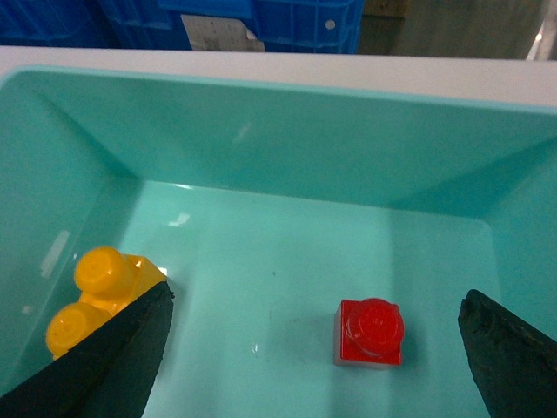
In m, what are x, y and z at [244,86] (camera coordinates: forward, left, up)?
(0.178, 0.020, 0.067)

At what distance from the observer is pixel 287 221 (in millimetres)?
250

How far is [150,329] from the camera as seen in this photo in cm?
8.4

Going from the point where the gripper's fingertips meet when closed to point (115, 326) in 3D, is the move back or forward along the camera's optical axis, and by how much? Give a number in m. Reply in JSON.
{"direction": "back", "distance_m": 0.023}

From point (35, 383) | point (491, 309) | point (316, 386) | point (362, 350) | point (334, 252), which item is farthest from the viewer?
point (334, 252)

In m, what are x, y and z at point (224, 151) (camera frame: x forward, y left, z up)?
(0.224, 0.038, 0.043)

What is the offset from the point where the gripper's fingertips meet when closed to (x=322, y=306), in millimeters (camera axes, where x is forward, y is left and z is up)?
(120, -15, -34)

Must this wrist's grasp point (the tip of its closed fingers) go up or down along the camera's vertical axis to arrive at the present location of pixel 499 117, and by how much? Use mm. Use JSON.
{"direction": "up", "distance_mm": 72}

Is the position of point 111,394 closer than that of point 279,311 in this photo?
Yes

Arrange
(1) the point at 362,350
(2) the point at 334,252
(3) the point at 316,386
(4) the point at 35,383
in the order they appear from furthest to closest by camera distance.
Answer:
(2) the point at 334,252, (3) the point at 316,386, (1) the point at 362,350, (4) the point at 35,383

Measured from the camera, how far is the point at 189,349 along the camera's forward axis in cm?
21.3

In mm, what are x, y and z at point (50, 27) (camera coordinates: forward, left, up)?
(402, 272, 222)

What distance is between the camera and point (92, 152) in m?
0.241

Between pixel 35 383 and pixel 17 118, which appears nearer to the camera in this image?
pixel 35 383

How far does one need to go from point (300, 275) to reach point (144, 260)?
0.098m

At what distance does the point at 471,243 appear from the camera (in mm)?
237

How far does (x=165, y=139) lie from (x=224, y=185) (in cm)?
5.4

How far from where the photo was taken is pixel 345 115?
18.3cm

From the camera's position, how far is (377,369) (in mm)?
199

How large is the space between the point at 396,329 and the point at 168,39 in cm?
43.0

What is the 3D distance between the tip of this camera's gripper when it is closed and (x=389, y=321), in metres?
0.077

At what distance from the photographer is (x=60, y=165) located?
0.715ft

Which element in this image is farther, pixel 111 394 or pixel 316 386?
pixel 316 386

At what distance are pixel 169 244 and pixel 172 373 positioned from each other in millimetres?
85

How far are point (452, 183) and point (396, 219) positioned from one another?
0.046 metres

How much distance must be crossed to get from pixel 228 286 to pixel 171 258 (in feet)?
0.151

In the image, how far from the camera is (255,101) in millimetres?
184
